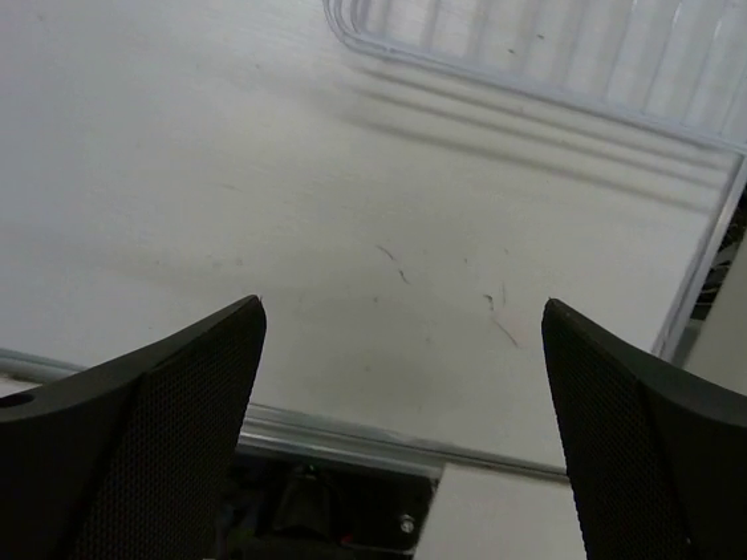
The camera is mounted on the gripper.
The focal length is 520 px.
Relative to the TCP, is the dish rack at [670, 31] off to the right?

Yes

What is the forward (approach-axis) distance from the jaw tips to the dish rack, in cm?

26.2 centimetres

